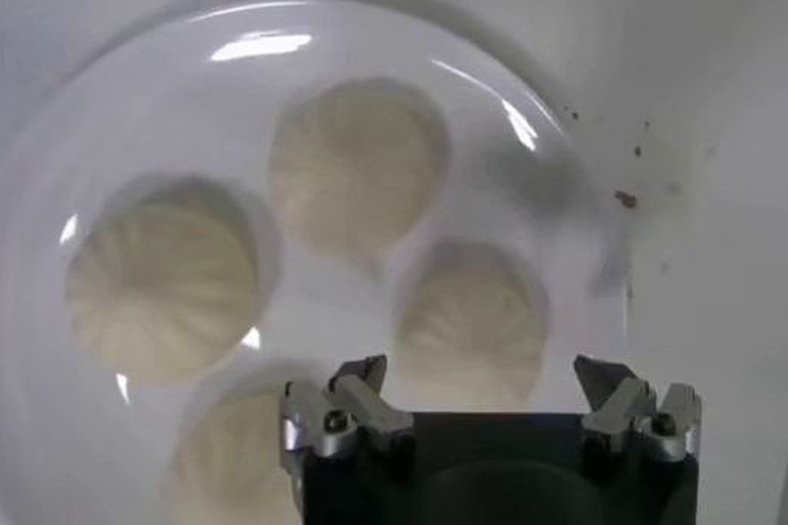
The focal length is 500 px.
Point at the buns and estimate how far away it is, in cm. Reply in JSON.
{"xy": [357, 162], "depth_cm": 26.0}
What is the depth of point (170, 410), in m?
0.250
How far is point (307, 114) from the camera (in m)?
0.252
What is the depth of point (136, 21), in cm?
24.3
